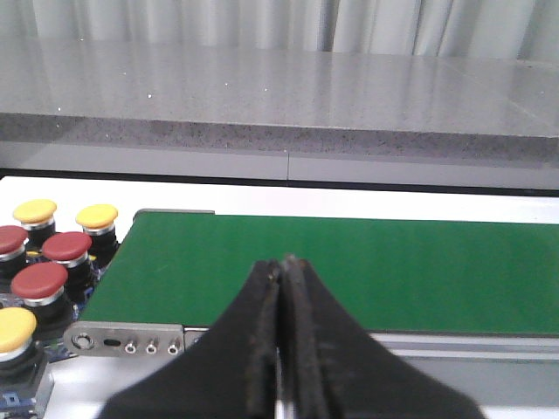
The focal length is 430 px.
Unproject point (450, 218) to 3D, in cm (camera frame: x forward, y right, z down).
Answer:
(57.3, 22.6, 3.8)

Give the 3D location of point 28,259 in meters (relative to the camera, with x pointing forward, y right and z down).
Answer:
(0.414, -0.242, 0.067)

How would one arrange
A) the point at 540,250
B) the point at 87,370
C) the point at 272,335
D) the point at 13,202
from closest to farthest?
the point at 272,335, the point at 87,370, the point at 540,250, the point at 13,202

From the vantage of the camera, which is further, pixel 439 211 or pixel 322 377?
pixel 439 211

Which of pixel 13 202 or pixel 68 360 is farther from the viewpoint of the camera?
pixel 13 202

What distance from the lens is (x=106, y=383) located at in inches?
13.08

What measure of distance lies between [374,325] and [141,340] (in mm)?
160

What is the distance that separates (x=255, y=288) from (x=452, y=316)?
0.26m

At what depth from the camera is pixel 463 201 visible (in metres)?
0.62

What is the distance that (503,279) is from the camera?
0.35 metres

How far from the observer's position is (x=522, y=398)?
1.093 ft

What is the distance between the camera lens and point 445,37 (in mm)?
1060

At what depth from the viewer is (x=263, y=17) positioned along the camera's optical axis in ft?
3.31

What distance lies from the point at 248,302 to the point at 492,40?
3.840 ft

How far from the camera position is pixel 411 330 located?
0.30 m

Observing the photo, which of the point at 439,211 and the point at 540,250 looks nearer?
the point at 540,250

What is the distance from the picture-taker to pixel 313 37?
103.3cm

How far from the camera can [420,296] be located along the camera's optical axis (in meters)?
0.33

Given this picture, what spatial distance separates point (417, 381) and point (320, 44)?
3.520 feet

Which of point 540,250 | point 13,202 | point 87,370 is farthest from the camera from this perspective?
point 13,202

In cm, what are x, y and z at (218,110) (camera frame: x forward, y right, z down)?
(63.6, -9.1, -11.9)

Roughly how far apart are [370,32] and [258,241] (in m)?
0.81

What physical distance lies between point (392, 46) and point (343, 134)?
23.10 inches
